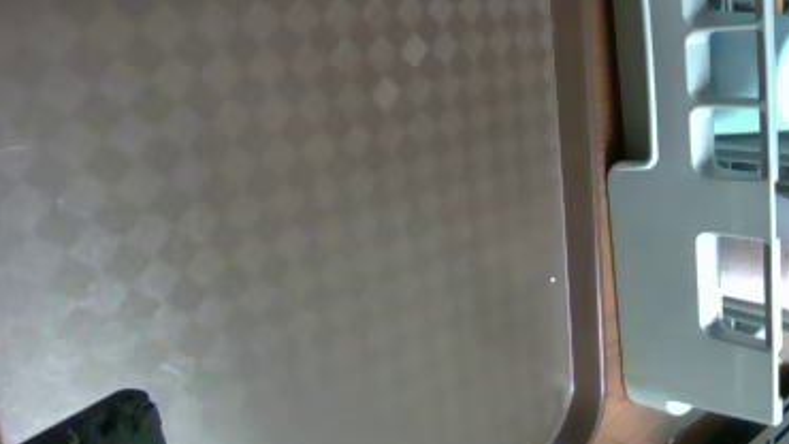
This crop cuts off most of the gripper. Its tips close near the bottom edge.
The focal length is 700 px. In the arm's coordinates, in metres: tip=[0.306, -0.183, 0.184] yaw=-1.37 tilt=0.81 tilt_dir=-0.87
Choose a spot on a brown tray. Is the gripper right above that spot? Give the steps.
Brown tray: at (222, 80)
Where the gripper would land: (100, 233)
Offset right in the image ≈ 0.043 m
Offset up in the image ≈ 0.052 m
Image right, in the arm's axes = (cos(yaw), sin(yaw)) = (cos(-1.37), sin(-1.37)) = (0.199, -0.980)
Image up, in the arm's axes = (-sin(yaw), cos(yaw)) = (0.980, 0.199)
Move = offset right × image right + offset up × image up = 0.043 × (0.199, -0.980) + 0.052 × (0.980, 0.199) = (0.060, -0.032) m
New position = tip + move = (0.306, -0.183) + (0.060, -0.032) = (0.366, -0.215) m
Length of the move = √(0.060² + (-0.032)²) = 0.068 m
Lined up (within 0.02 m)? 0.068 ≥ 0.02, so no
